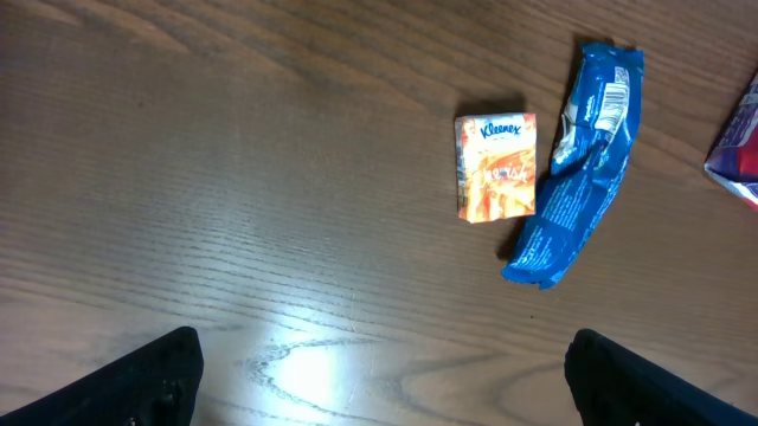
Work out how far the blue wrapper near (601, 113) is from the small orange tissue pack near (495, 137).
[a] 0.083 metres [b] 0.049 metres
a
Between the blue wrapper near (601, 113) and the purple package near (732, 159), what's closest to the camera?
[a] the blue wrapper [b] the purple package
a
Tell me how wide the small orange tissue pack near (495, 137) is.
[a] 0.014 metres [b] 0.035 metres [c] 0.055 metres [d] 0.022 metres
c
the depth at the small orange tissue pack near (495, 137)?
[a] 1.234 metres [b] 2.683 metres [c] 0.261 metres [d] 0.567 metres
c
